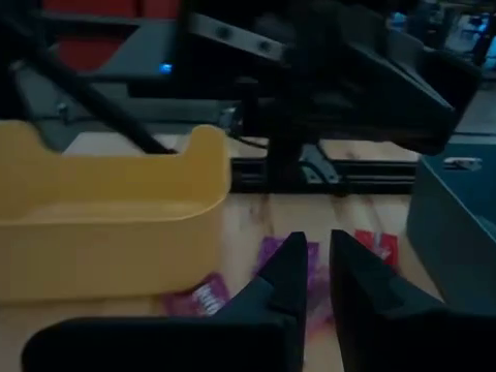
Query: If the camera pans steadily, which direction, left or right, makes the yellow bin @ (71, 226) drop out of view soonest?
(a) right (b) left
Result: (a)
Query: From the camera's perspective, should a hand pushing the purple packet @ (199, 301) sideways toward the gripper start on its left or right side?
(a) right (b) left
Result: (b)
